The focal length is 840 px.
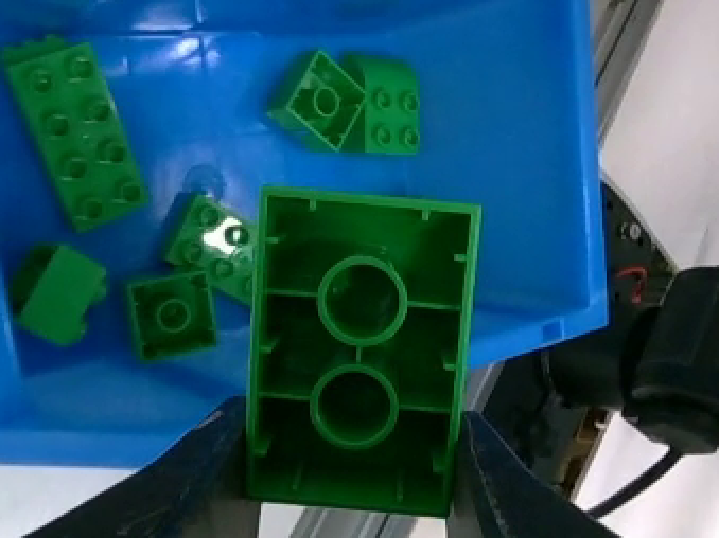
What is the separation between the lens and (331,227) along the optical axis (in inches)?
5.04

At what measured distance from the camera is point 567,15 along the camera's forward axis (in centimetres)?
33.1

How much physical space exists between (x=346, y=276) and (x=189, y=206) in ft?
0.754

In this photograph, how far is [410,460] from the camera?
0.133 m

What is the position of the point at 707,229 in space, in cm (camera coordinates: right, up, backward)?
(24.8, 2.8, -58.7)

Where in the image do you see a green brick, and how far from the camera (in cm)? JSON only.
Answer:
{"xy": [357, 344], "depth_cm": 12.3}

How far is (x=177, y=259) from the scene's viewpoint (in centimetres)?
34.1

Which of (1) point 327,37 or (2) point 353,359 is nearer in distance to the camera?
(2) point 353,359

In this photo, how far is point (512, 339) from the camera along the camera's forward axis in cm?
31.8

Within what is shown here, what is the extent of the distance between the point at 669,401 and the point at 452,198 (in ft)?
0.475

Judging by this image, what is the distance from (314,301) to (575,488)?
44.6cm

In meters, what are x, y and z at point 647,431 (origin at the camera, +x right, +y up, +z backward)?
(0.146, -0.082, -0.411)

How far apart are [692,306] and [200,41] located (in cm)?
25.9

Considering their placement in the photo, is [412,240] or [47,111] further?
[47,111]

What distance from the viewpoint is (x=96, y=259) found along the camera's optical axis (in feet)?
1.079

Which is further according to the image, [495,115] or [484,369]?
[484,369]

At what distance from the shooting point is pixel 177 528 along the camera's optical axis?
0.281 ft

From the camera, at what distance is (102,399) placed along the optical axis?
27.8cm
